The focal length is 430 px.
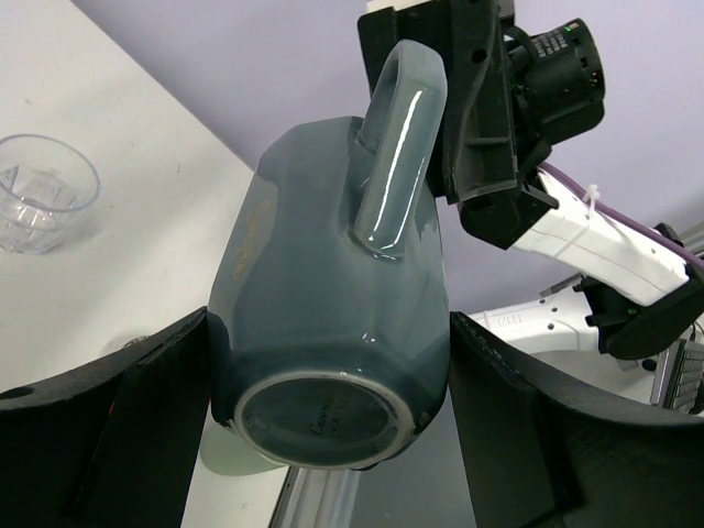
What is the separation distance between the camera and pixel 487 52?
7.52 inches

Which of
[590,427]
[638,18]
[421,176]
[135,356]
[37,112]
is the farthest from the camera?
[638,18]

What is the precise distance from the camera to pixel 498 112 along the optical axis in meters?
0.202

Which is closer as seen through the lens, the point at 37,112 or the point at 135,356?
the point at 135,356

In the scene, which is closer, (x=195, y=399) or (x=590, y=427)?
(x=590, y=427)

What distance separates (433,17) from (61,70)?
554mm

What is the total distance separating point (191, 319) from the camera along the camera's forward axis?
0.128m

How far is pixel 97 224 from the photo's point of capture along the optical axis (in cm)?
48.3

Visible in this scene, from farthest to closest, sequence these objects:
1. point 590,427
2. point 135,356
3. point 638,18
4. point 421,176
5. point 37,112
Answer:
1. point 638,18
2. point 37,112
3. point 421,176
4. point 135,356
5. point 590,427

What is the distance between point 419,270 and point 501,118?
119 mm

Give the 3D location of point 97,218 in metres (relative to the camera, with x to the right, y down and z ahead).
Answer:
(-0.288, -0.055, 0.486)

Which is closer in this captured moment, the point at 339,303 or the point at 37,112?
the point at 339,303

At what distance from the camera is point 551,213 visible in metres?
0.345

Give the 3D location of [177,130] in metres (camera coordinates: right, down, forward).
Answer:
(-0.264, -0.208, 0.654)

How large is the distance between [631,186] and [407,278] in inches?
27.90

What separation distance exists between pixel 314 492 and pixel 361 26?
1.585ft

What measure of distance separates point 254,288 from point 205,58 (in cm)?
69.9

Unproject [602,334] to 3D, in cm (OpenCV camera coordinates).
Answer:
(26.9, 7.3, 45.6)

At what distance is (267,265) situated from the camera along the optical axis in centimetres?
11.3

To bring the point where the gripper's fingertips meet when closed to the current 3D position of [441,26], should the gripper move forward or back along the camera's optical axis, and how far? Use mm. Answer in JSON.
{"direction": "forward", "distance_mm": 67}

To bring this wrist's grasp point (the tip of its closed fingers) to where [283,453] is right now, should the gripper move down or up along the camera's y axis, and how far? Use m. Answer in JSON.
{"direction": "down", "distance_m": 0.036}

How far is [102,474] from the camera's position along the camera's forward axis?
0.256 feet

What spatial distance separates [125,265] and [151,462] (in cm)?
43.9

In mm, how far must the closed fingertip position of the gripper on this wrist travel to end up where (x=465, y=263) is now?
696

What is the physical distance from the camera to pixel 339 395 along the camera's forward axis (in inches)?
4.25

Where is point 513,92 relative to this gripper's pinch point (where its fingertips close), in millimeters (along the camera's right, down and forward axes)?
(111, -130, 128)

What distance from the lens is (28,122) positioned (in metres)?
0.485
